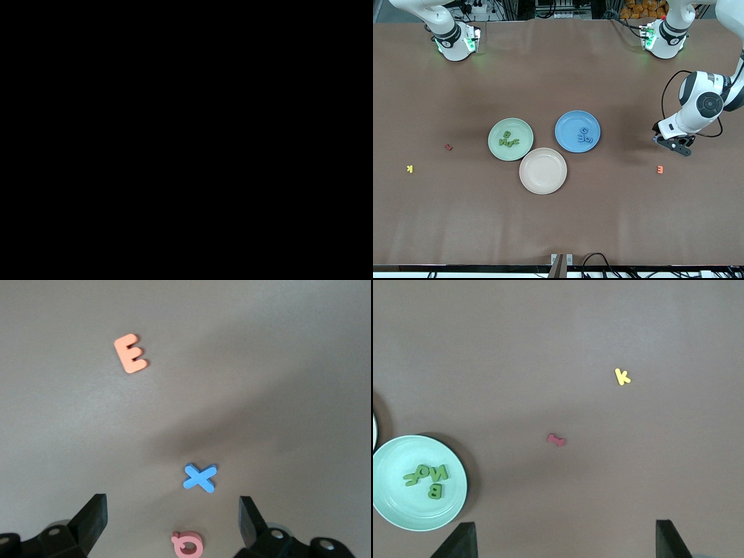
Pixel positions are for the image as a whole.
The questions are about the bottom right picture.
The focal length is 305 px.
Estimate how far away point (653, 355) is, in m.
0.590
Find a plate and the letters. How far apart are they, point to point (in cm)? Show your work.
Plate: at (389, 511), depth: about 61.1 cm
Letters: at (433, 471), depth: about 60.8 cm
Offset in the image plane: about 12.3 cm
Depth offset = 61.1 - 60.8 = 0.3 cm
Total distance = sqrt(offset in the image plane^2 + depth offset^2) = sqrt(12.3^2 + 0.3^2) = 12.3 cm
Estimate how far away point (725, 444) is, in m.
0.617
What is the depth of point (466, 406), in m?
0.601
